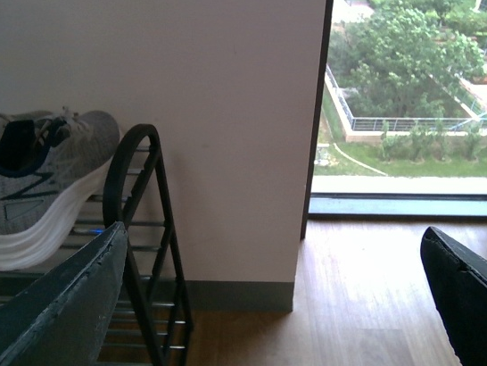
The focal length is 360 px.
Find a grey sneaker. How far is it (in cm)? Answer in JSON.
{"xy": [26, 194], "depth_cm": 33.0}
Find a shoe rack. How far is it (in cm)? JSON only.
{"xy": [149, 332], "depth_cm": 47.2}
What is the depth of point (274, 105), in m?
0.532
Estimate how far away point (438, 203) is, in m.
1.180
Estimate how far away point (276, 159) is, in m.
0.584
